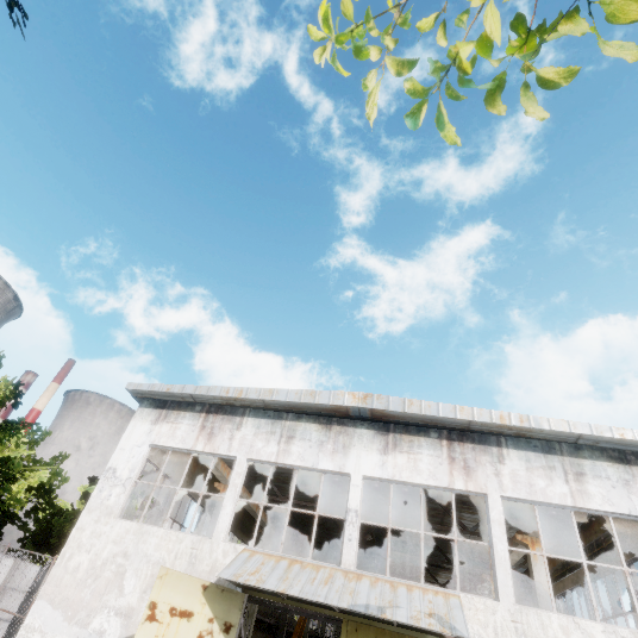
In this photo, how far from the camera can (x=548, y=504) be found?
1176 cm

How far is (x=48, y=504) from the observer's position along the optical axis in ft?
59.4

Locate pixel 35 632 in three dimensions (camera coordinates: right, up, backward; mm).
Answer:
(-8339, -9156, -11085)

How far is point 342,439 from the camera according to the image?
13.7 meters

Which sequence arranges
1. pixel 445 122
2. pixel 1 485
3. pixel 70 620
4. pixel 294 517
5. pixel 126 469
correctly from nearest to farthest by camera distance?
pixel 445 122, pixel 70 620, pixel 126 469, pixel 1 485, pixel 294 517

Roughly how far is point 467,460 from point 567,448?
3.05 metres

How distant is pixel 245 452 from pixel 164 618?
17.1 feet

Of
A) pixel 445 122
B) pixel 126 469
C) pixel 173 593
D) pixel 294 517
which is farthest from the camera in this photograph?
pixel 294 517

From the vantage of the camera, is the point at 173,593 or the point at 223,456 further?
the point at 223,456

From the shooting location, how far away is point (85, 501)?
68.5 feet

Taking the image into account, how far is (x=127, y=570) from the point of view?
11.8 meters

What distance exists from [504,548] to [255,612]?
16.3 m

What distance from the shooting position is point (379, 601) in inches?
382

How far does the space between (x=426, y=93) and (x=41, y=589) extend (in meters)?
16.6

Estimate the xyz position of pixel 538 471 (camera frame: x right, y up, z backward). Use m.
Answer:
(6.64, -4.63, -12.22)

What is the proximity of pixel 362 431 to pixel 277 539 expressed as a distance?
15694 millimetres

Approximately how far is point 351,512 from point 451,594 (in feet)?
10.5

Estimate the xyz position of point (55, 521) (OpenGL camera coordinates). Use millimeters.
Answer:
(-12892, -9857, -18282)

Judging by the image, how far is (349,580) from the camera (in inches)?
416

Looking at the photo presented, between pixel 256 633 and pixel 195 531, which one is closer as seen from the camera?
pixel 195 531

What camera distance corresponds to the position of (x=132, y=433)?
15.0 metres

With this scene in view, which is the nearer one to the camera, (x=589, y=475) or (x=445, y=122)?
(x=445, y=122)

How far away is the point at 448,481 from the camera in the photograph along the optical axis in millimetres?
12359
